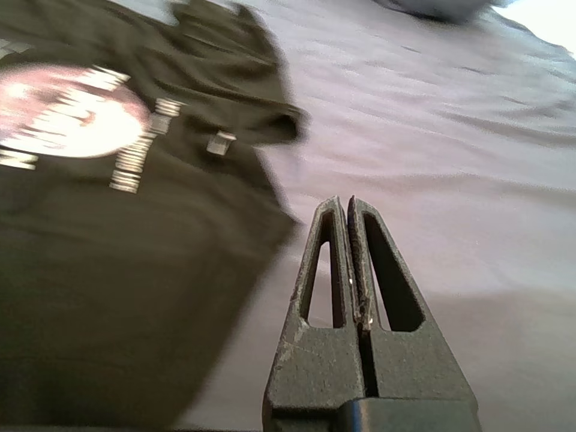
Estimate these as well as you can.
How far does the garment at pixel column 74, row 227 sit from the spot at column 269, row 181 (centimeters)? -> ~14.0 centimeters
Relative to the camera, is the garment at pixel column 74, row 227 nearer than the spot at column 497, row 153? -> yes
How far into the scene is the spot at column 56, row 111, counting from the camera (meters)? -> ~0.326 meters
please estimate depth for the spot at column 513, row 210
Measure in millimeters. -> ~360 millimeters
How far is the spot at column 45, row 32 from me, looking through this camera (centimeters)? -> ~40.4 centimeters
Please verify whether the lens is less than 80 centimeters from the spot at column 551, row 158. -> yes
